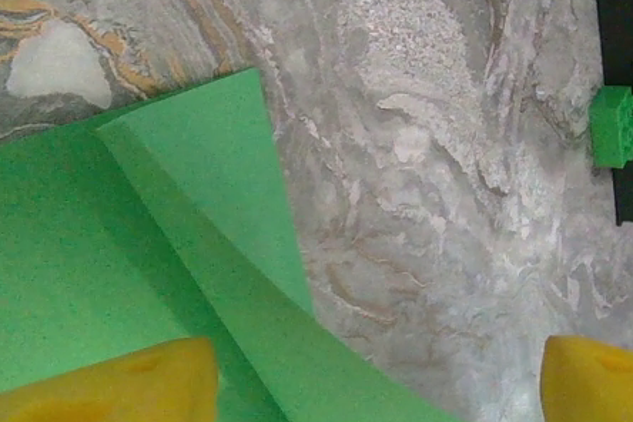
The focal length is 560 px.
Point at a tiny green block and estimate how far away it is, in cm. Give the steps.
Pixel: (613, 119)
Edge pixels: (615, 86), (615, 167)
Size in the image = 167 − 86 = 81 px
Real size ≈ 5.6 cm
Depth = focal length × real size ÷ size in the image = 560 × 5.6 ÷ 81 = 38.7 cm
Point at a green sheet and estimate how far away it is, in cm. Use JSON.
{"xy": [43, 271], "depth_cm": 11.9}
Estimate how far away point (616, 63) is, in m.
0.38
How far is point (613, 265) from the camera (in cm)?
46.4
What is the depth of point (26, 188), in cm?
11.5
